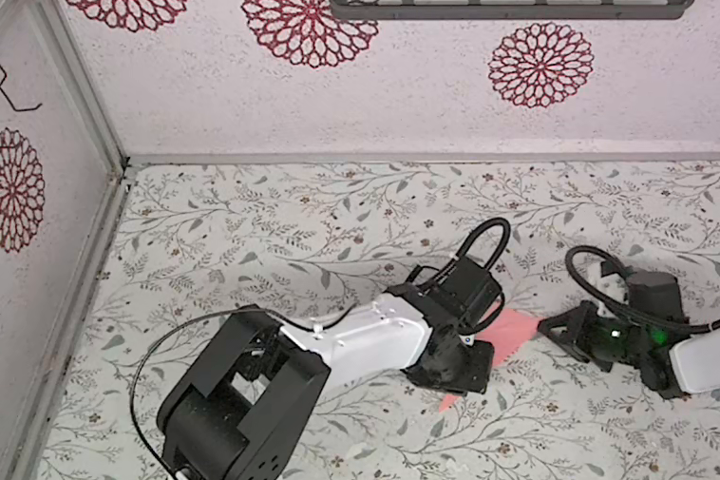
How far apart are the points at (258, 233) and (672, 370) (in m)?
0.664
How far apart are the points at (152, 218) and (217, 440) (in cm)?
72.2
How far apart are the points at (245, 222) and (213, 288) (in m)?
0.136
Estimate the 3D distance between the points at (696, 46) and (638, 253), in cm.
34.0
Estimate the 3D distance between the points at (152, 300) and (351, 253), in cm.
30.6
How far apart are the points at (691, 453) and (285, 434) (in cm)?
60.3
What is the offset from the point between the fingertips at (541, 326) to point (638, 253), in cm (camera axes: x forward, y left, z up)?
9.4, -16.9, 10.2
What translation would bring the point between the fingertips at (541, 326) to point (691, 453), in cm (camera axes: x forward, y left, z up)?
-11.6, -17.2, -14.7
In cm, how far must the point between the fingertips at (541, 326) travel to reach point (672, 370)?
26.6
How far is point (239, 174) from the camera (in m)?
1.217
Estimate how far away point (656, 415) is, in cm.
94.3
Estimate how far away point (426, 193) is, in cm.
119.0
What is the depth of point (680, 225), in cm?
115.3
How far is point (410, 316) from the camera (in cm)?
69.1
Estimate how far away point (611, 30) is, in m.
1.111
